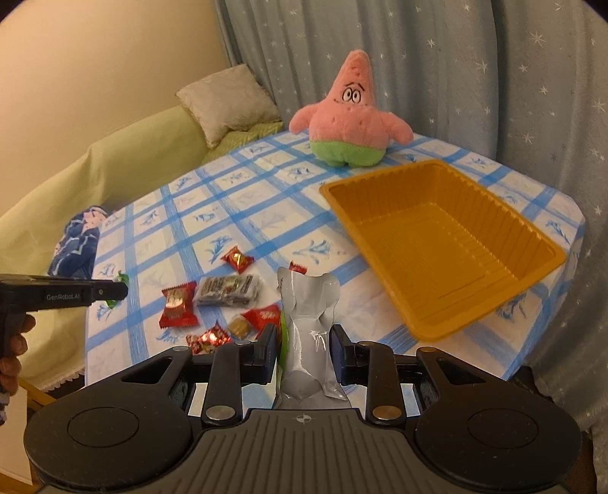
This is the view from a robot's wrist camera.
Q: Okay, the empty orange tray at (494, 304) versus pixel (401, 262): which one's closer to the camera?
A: The empty orange tray at (494, 304)
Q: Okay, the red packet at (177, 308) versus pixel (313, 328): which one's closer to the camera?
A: Pixel (313, 328)
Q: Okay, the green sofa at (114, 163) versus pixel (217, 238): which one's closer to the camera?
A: Pixel (217, 238)
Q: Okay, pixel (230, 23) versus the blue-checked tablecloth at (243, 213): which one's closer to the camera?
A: The blue-checked tablecloth at (243, 213)
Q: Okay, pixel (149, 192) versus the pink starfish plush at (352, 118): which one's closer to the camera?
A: The pink starfish plush at (352, 118)
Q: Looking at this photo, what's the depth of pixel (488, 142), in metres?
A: 0.526 metres
